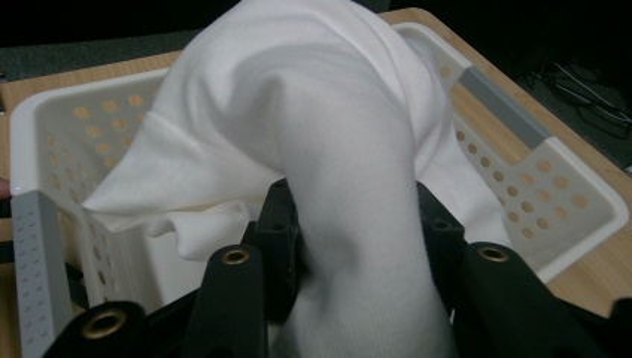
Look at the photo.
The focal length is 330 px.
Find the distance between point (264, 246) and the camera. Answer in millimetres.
Looks like 71 mm.
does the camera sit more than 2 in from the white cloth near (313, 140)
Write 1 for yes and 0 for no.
1
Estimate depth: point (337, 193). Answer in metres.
The camera is 0.07 m from point (337, 193).
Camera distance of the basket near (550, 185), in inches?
About 9 in.
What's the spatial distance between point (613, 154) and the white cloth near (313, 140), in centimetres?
Around 182 cm, point to point.
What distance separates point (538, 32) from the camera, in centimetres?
Around 127 cm.
